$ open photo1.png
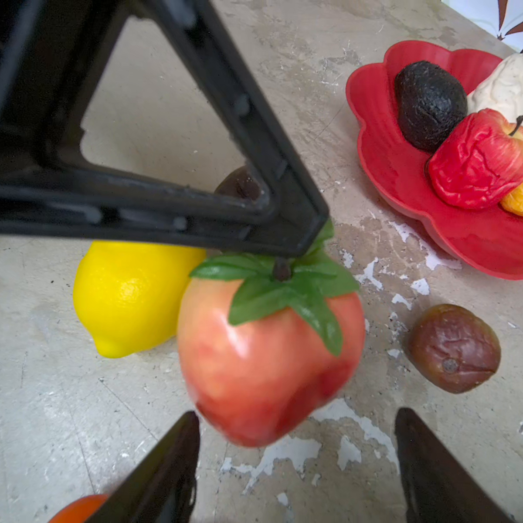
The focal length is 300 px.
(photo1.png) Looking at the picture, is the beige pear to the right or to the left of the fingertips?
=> right
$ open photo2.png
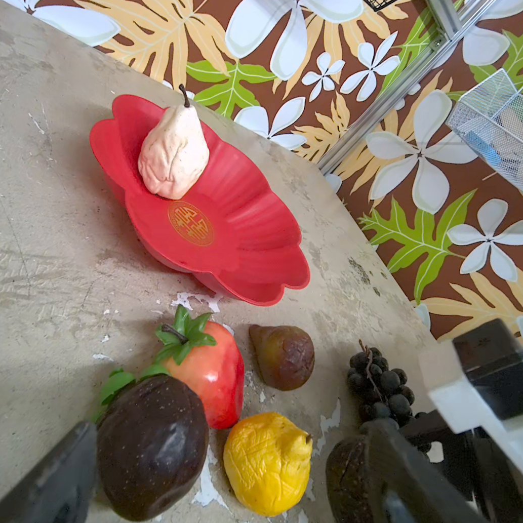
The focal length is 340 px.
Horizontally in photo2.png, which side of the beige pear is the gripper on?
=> right
